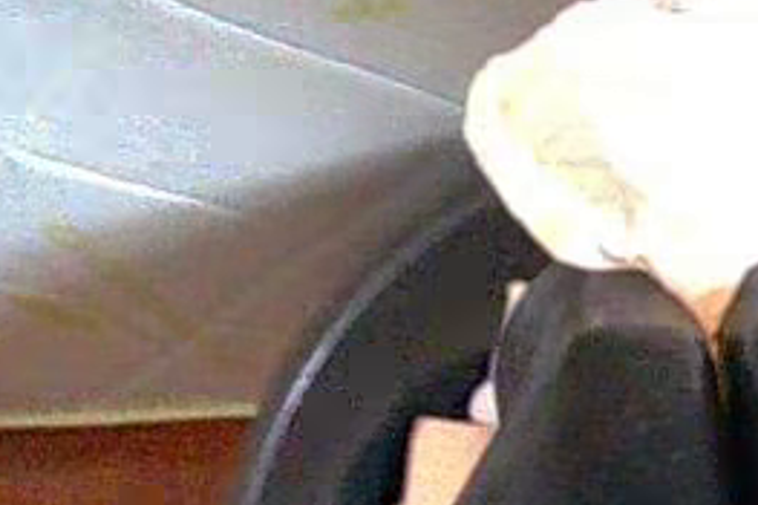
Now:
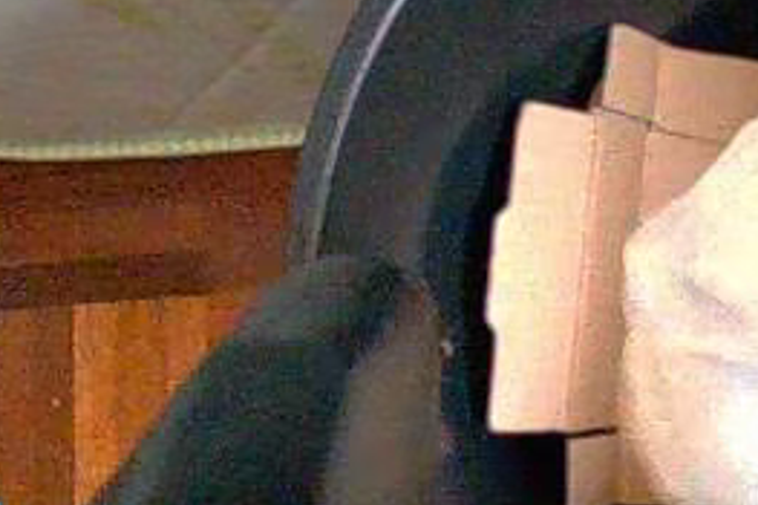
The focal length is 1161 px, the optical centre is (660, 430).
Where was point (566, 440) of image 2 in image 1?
out of view
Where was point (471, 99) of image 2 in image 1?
[367, 417]
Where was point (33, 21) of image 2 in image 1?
out of view
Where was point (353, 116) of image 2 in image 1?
[264, 440]
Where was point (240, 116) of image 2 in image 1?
[165, 395]
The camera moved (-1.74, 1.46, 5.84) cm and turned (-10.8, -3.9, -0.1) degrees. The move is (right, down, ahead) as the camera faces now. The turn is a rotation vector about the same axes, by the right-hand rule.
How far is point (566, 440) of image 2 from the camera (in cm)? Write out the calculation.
In image 1: out of view, so can't triangulate
Depth ≈ 37.5 cm
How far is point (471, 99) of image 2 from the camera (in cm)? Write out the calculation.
In image 1: (367, 417)
Lens distortion: small
Corrected for the turn = (367, 417) rotated by (10.8, 3.9, 0.1) degrees = (445, 196)
Shift in y = 196 − 99 = 97 px
Pixels from centre = 196 − 430 = -234 px
Depth = (focal length × move down − pixels from centre × move ahead) / shift = (1161 × 1.46 − (-234) × 5.84) / 97 = (1695.06 − (-1366.56)) / 97 = 3061.62 / 97 = 31.6 cm
